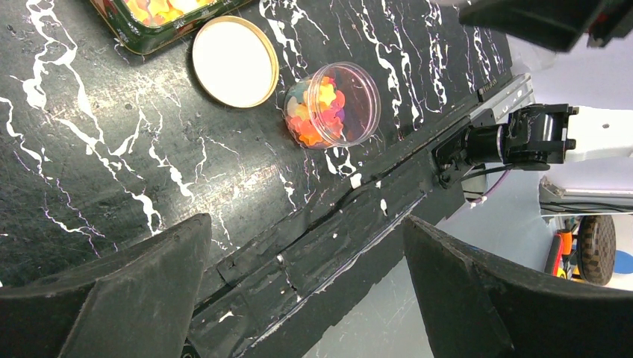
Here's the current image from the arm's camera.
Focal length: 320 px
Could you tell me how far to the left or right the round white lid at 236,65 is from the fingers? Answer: left 69mm
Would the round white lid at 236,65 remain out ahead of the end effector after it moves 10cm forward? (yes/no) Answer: yes
